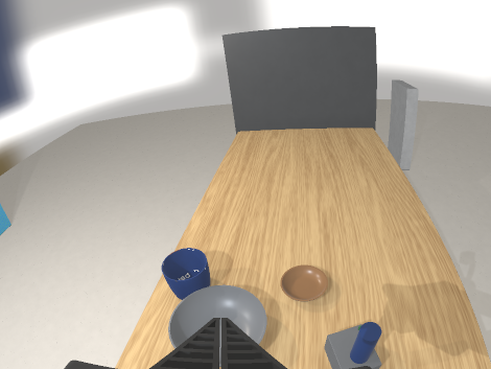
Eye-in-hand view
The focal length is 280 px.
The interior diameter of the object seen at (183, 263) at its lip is 0.08 m.
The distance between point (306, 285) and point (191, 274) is 0.23 m.
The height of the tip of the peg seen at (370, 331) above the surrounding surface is 0.07 m.
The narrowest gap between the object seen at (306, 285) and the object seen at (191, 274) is 0.13 m.
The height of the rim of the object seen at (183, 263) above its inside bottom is 0.06 m.
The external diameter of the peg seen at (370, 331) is 0.03 m.
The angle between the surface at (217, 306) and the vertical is 57 deg.
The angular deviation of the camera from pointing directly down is 61 deg.
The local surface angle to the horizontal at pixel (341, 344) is 0 deg.
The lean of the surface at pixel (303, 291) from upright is 90 deg.
